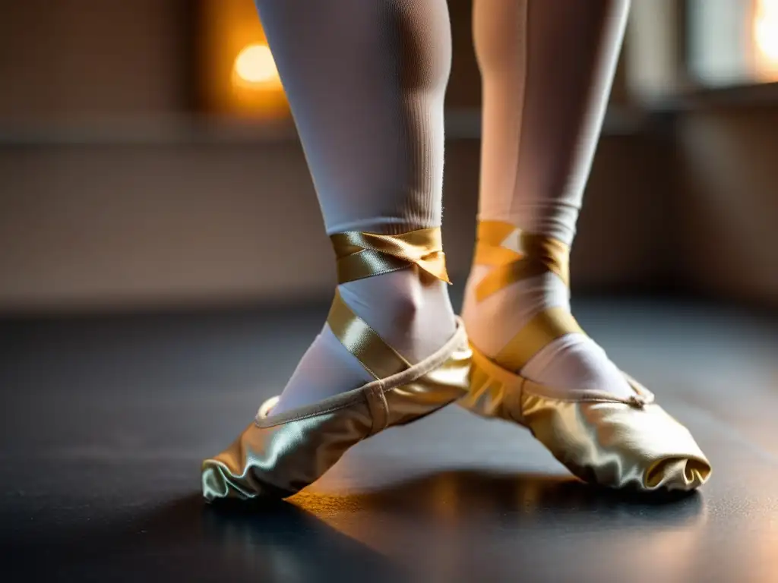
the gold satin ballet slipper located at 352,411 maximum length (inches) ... 8.7
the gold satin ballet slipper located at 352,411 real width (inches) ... 3.5
